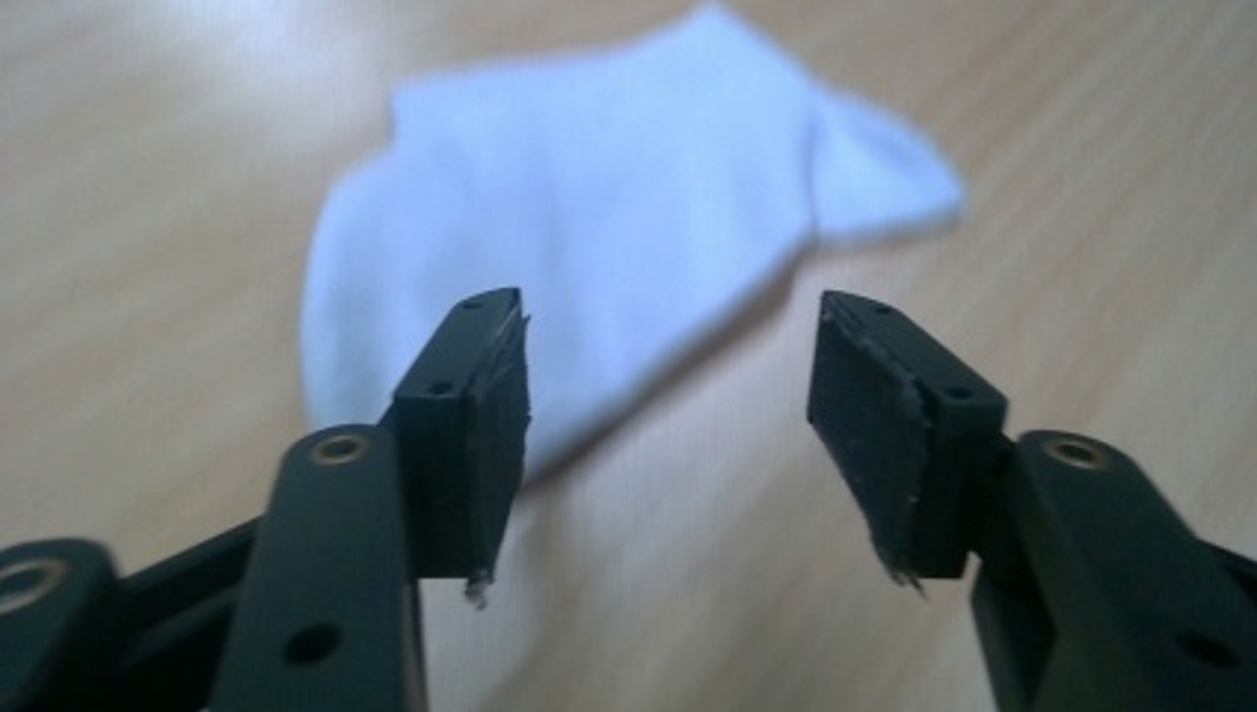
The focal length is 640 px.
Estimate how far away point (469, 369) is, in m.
0.080
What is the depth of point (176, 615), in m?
0.063
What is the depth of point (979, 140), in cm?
17.5
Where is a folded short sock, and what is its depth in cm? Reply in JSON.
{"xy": [594, 253], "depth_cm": 15.0}
